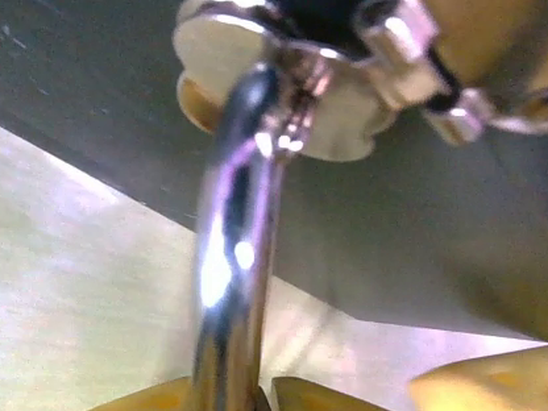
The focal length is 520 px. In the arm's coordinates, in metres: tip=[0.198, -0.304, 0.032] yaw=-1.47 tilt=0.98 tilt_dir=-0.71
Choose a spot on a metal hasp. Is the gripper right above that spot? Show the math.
Metal hasp: pixel (497, 0)
Where the gripper would land: (169, 357)
Error right in the image ≈ -0.031 m (as if seen from straight overhead; perspective puts the point's pixel right of the landing spot)
Error up in the image ≈ 0.040 m
Image right, in the arm's axes = (cos(yaw), sin(yaw)) = (cos(-1.47), sin(-1.47)) = (0.101, -0.995)
Image up, in the arm's axes = (-sin(yaw), cos(yaw)) = (0.995, 0.101)
Move = error right · image right + error up · image up = -0.031 · (0.101, -0.995) + 0.040 · (0.995, 0.101) = (0.037, 0.035) m
Target = tip + move = (0.198, -0.304) + (0.037, 0.035) = (0.235, -0.269) m
Distance to move = √(0.037² + 0.035²) = 0.051 m
Lined up (within 0.02 m)? 0.051 ≥ 0.02, so no
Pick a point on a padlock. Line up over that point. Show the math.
Padlock: pixel (236, 250)
Where the gripper would land: (169, 357)
Error right in the image ≈ -0.030 m (as if seen from straight overhead; perspective puts the point's pixel right of the landing spot)
Error up in the image ≈ 0.021 m
Image right, in the arm's axes = (cos(yaw), sin(yaw)) = (cos(-1.47), sin(-1.47)) = (0.101, -0.995)
Image up, in the arm's axes = (-sin(yaw), cos(yaw)) = (0.995, 0.101)
Move = error right · image right + error up · image up = -0.030 · (0.101, -0.995) + 0.021 · (0.995, 0.101) = (0.018, 0.032) m
Target = tip + move = (0.198, -0.304) + (0.018, 0.032) = (0.216, -0.272) m
Distance to move = √(0.018² + 0.032²) = 0.037 m
Lined up already (within 0.02 m)? 0.037 ≥ 0.02, so no
